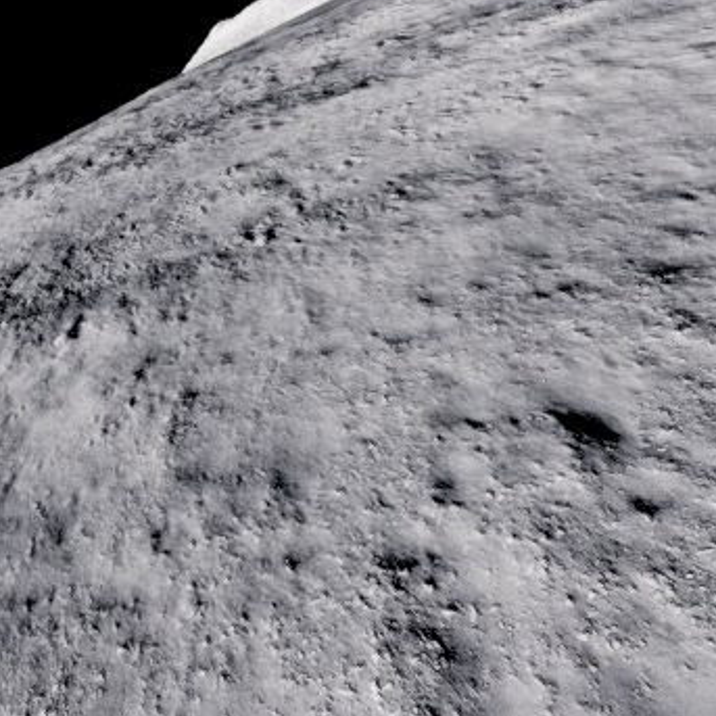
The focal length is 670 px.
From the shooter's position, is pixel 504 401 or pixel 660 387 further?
pixel 504 401

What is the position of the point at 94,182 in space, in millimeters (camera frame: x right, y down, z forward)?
(-13858, -9280, 33384)

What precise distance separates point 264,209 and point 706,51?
11583 millimetres

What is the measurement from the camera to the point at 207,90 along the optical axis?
154ft

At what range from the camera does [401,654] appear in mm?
7356

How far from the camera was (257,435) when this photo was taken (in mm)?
10878

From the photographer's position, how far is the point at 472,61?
70.1 feet

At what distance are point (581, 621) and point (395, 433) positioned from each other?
139 inches

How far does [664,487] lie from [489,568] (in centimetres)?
208

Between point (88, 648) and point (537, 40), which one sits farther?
point (537, 40)

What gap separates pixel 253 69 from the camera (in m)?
45.2

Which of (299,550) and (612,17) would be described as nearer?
(299,550)

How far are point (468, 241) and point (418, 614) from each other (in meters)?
7.44

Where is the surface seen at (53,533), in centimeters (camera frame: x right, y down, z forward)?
(-490, 274, 1089)

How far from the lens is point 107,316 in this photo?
17037mm

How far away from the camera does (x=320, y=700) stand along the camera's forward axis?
7.31m

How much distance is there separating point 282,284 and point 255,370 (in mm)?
2890

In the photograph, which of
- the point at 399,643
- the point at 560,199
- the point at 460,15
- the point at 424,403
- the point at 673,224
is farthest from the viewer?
the point at 460,15

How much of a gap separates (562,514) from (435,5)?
3118 cm

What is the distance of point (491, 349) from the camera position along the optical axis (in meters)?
10.3

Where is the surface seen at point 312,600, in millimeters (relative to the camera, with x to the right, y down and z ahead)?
(-564, 2745, 8212)

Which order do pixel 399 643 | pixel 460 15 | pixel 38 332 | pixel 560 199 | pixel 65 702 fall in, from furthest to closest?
1. pixel 460 15
2. pixel 38 332
3. pixel 560 199
4. pixel 65 702
5. pixel 399 643

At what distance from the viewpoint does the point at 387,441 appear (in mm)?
9708
